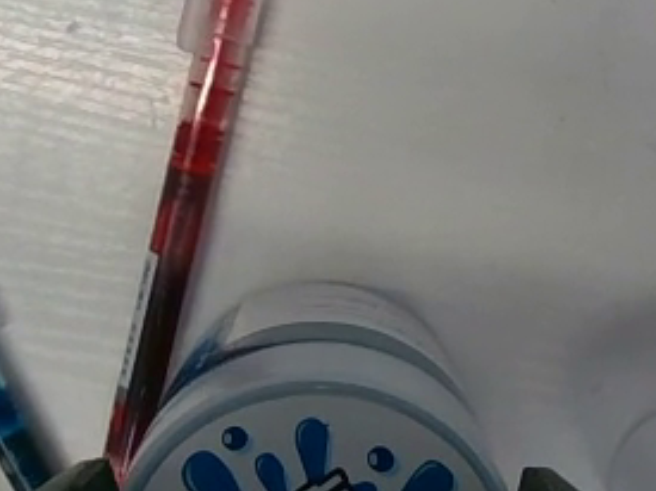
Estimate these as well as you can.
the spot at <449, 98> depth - 7.6in
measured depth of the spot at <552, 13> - 7.5in
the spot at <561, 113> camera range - 7.6in
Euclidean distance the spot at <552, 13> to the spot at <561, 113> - 0.8in
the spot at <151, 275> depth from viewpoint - 7.7in
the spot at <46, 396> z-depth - 8.0in
